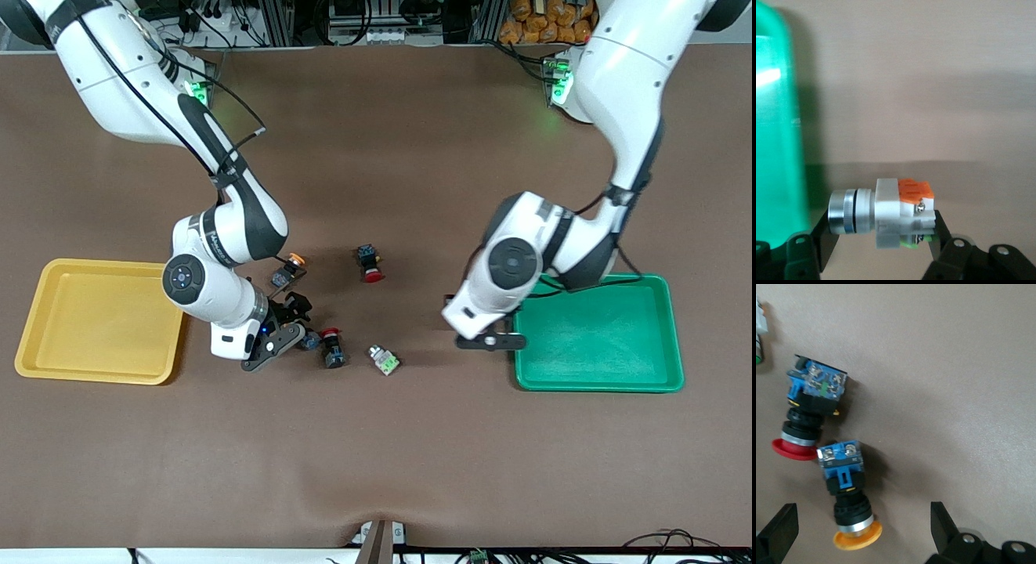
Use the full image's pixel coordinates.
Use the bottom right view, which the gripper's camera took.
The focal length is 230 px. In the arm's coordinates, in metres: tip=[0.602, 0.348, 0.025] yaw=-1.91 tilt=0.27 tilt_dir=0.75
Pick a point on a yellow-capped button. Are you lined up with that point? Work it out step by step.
Yellow-capped button: pixel (847, 502)
Going straight down, the gripper lands at: (865, 505)
Gap right in the picture ~ -0.012 m
Gap up in the picture ~ 0.004 m
Picture right, in the arm's axes = (cos(yaw), sin(yaw)) = (cos(-1.91), sin(-1.91)) = (-0.333, -0.943)
Picture up, in the arm's axes = (-sin(yaw), cos(yaw)) = (0.943, -0.333)
Move = gap right * picture right + gap up * picture up = -0.012 * (-0.333, -0.943) + 0.004 * (0.943, -0.333) = (0.008, 0.010) m
New position = tip + move = (0.602, 0.348) + (0.008, 0.010) = (0.610, 0.358) m
Length of the move = sqrt(0.008**2 + 0.010**2) = 0.013 m
Lined up (within 0.02 m)? 0.013 < 0.02, so yes
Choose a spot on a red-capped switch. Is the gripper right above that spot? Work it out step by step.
Red-capped switch: pixel (807, 409)
Going straight down, the gripper lands at: (865, 505)
Gap right in the picture ~ -0.041 m
Gap up in the picture ~ 0.071 m
Picture right, in the arm's axes = (cos(yaw), sin(yaw)) = (cos(-1.91), sin(-1.91)) = (-0.333, -0.943)
Picture up, in the arm's axes = (-sin(yaw), cos(yaw)) = (0.943, -0.333)
Move = gap right * picture right + gap up * picture up = -0.041 * (-0.333, -0.943) + 0.071 * (0.943, -0.333) = (0.081, 0.015) m
New position = tip + move = (0.602, 0.348) + (0.081, 0.015) = (0.683, 0.363) m
Length of the move = sqrt(0.081**2 + 0.015**2) = 0.082 m
Lined up (within 0.02 m)? 0.082 >= 0.02, so no
